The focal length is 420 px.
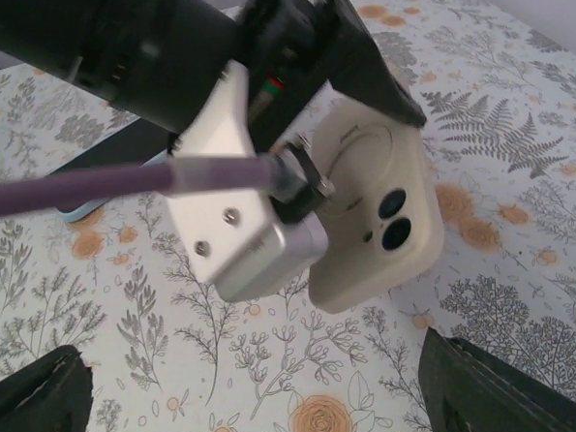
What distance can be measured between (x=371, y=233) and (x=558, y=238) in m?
0.238

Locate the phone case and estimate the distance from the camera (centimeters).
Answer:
(384, 244), 18.6 centimeters

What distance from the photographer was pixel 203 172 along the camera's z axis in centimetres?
10.0

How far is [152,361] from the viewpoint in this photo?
302 millimetres

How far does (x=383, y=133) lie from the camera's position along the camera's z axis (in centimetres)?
22.6

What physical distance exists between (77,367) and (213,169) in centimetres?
5.5

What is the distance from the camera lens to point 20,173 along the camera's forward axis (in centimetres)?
44.0

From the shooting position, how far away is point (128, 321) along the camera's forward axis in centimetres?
32.4

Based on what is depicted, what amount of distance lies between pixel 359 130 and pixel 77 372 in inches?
7.86

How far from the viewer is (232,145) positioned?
0.462ft

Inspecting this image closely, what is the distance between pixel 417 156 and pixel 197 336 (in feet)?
0.689

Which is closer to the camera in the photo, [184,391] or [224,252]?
[224,252]

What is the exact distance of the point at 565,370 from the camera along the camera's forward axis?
0.289 metres

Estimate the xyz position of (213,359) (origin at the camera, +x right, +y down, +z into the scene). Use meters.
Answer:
(-0.055, 0.106, 0.302)

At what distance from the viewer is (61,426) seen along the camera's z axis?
8.0cm

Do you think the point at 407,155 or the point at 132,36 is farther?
the point at 407,155

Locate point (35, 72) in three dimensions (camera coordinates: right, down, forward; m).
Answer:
(-0.367, -0.209, 0.573)

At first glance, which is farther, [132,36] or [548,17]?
[548,17]
